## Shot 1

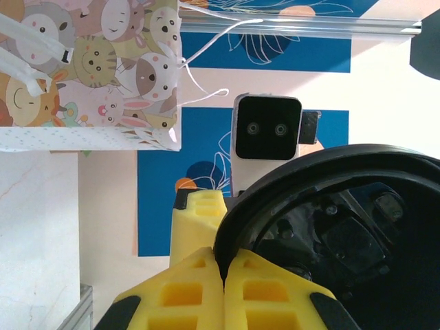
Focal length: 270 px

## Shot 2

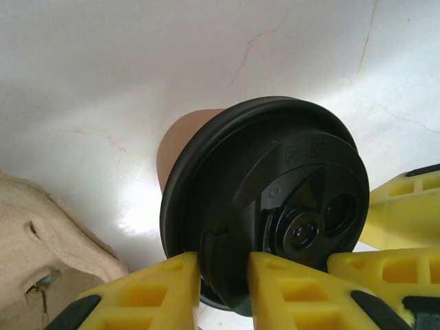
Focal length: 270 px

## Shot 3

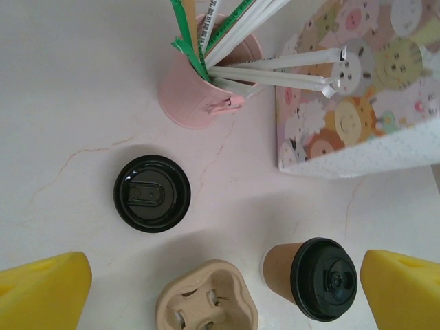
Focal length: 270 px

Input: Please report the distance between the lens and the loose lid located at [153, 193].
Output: 32.4 cm
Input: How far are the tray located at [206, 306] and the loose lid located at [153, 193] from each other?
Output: 15.1 cm
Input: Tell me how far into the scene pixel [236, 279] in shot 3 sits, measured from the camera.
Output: 30.3 cm
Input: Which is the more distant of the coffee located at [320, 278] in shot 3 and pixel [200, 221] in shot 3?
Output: pixel [200, 221] in shot 3
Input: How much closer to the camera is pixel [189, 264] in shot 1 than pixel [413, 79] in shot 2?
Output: 16.7 cm
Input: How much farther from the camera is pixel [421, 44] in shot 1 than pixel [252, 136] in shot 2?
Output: 69.5 cm
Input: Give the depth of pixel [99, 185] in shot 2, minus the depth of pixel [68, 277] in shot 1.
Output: -43.5 cm
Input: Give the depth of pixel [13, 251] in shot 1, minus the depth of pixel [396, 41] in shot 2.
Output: 19.5 cm
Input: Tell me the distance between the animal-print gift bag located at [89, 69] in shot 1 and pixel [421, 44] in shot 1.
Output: 92.1 cm
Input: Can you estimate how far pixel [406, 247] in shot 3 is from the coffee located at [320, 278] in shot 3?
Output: 33.7 cm
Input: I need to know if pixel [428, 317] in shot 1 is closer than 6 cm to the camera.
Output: no
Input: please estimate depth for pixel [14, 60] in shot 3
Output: 29.9 cm
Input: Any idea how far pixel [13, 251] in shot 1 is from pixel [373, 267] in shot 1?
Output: 50.9 cm
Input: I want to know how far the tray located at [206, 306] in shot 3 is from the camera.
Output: 32.4 cm
